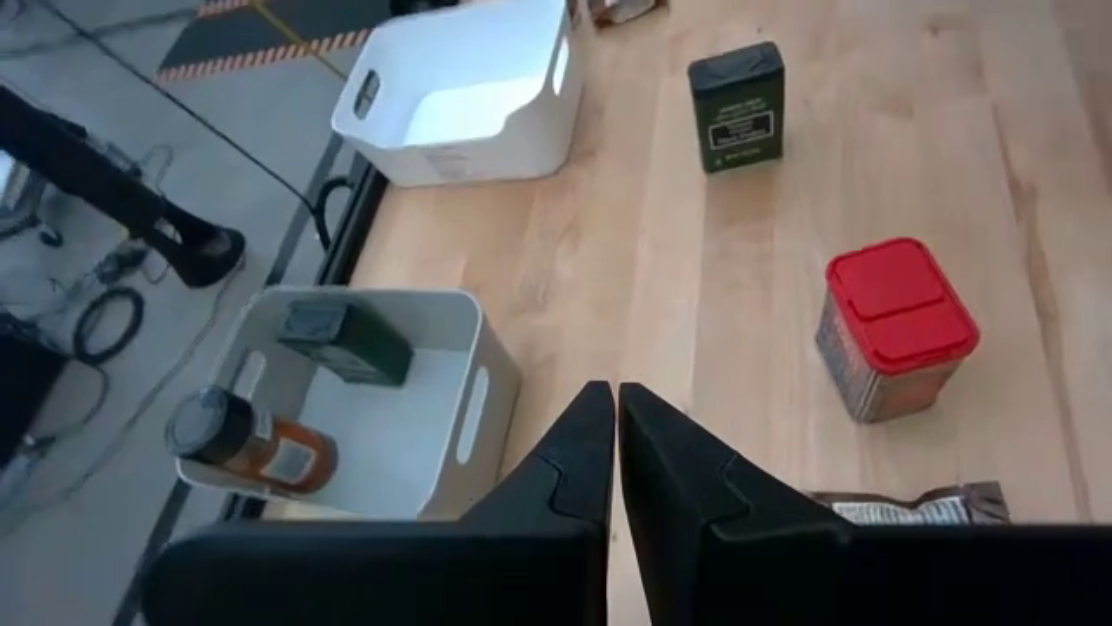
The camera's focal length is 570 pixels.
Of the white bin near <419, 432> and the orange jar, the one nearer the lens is the orange jar.
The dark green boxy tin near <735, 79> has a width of 2.3 inches.
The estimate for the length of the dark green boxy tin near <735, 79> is 3.2 inches.
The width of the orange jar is 1.7 inches.
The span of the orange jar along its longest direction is 4.3 inches.
